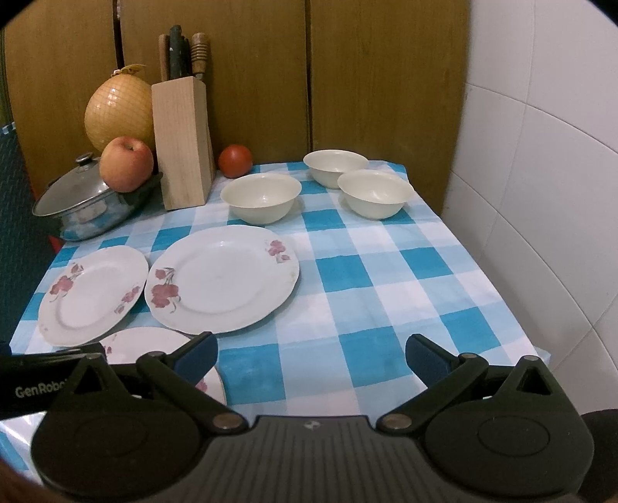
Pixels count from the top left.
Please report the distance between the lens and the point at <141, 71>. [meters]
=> 0.384 m
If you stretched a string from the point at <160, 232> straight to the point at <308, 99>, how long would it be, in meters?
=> 0.377 m
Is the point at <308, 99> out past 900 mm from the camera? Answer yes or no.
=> No
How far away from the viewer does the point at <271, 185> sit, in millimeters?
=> 434 mm
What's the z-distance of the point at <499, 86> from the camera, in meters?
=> 0.403 m
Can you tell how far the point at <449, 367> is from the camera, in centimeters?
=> 9.4 cm
